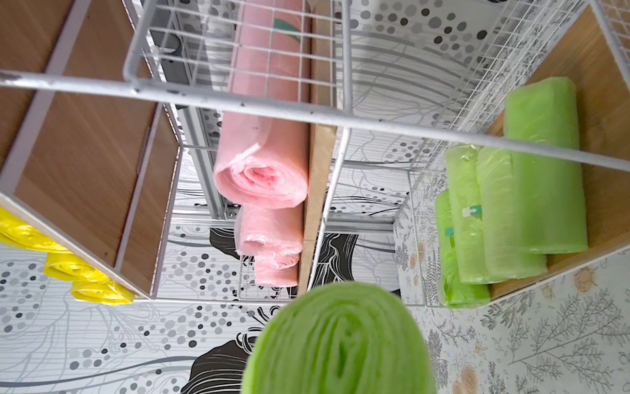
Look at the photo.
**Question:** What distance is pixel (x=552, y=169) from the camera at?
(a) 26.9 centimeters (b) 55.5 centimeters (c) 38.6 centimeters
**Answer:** a

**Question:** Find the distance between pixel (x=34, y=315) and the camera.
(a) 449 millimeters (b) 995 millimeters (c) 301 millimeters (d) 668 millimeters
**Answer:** d

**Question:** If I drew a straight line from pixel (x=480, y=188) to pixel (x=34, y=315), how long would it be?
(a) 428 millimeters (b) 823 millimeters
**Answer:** b

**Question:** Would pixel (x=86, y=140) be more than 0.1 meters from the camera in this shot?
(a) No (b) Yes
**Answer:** b

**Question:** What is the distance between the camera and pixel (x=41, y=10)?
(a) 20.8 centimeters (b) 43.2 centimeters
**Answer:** a

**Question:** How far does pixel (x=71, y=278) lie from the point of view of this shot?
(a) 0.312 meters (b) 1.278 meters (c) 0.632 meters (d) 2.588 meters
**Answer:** a

